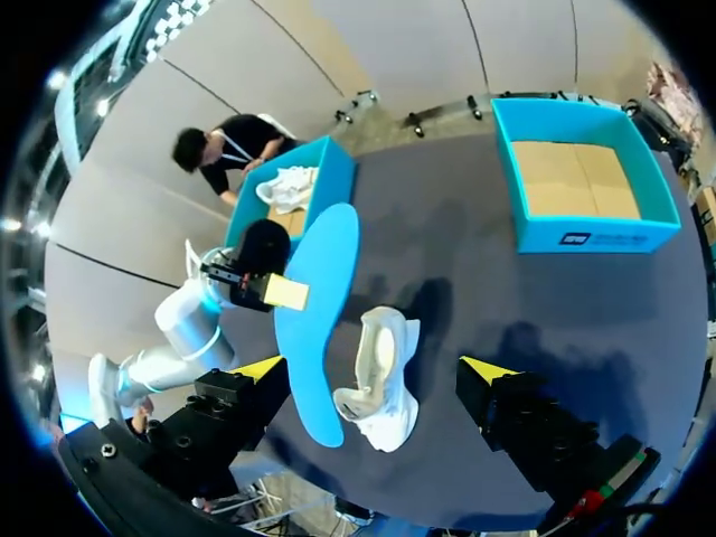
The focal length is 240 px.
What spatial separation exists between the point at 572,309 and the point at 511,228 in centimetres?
20.4

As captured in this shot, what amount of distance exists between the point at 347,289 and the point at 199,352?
326 mm

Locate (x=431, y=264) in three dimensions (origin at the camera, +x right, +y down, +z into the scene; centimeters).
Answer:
(11.8, -2.1, 47.5)

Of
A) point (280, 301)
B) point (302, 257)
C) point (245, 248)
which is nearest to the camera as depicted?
point (280, 301)

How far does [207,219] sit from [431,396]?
1890 millimetres

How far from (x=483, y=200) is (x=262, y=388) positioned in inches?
20.20

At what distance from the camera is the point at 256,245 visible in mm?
260

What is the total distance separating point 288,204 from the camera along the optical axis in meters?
0.653

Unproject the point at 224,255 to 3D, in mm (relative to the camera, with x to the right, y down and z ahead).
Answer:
(-217, -28, 292)

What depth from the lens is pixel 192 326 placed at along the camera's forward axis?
29.5cm

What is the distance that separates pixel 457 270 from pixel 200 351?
0.499m

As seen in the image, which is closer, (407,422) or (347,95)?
(407,422)

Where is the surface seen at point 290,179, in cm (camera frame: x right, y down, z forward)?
(-23.5, -26.8, 59.5)

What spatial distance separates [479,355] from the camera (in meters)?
0.387

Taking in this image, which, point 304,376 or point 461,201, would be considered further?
point 461,201

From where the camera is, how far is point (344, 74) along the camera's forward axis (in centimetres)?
164.5

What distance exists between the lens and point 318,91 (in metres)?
1.680

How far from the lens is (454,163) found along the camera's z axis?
1.658ft

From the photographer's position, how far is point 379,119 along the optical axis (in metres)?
1.802

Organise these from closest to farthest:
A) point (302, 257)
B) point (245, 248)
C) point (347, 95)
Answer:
point (302, 257)
point (245, 248)
point (347, 95)

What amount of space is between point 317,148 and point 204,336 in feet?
1.730

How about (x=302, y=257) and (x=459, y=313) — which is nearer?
(x=302, y=257)

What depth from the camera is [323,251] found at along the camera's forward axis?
20.0 cm
